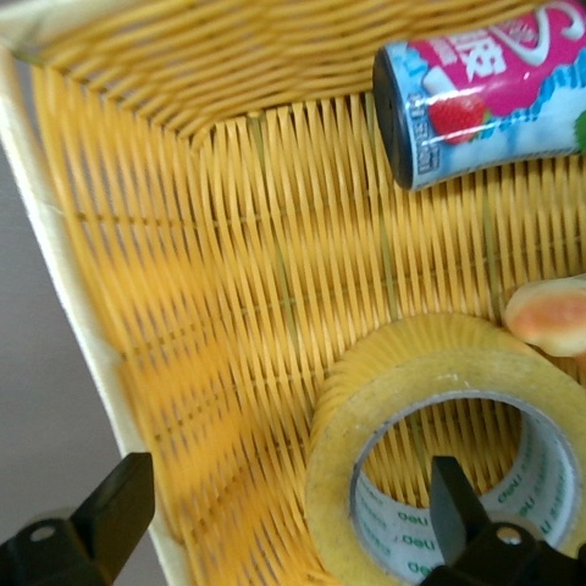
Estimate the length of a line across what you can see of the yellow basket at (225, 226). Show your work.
Real size ≈ 18.1 cm
Edges: (74, 329), (529, 161)
Size in pixels = √((529 − 74)² + (329 − 161)²) = 485 px
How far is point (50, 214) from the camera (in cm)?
14.4
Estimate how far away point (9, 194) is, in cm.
20.8
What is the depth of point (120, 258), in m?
0.16
